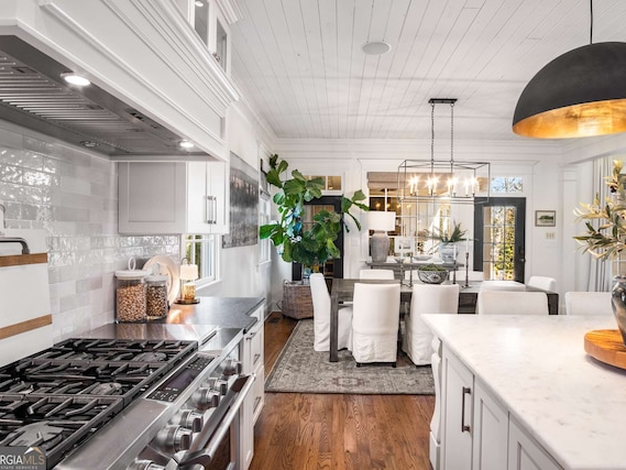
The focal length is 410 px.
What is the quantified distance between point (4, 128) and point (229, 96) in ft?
3.57

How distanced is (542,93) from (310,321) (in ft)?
16.6

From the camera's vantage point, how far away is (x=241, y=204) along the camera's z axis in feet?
15.5

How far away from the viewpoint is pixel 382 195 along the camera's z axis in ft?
22.9

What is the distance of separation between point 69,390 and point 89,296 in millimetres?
872

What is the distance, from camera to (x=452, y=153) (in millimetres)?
6347

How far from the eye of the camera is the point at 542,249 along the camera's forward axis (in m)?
6.74

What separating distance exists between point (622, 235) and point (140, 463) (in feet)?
5.76

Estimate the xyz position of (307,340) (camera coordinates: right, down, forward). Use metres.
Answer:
(-0.06, 1.29, 5.07)

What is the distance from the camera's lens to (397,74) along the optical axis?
3.96 metres

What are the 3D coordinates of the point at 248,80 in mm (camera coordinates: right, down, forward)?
(-657, -1567, 4238)

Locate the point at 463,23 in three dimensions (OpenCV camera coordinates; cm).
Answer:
(109, -152, 295)

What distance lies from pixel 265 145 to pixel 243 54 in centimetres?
261

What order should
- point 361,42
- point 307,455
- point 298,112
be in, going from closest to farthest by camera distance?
point 307,455, point 361,42, point 298,112

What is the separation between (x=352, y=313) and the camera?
440cm

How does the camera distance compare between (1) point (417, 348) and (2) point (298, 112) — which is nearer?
(1) point (417, 348)

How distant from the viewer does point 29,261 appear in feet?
4.92

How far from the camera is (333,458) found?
2.51 meters

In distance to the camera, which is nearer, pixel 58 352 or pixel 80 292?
pixel 58 352

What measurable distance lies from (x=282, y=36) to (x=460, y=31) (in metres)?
1.36

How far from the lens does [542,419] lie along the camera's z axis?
105 cm

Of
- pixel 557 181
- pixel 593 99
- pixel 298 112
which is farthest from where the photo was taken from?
pixel 557 181

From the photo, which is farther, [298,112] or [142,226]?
[298,112]
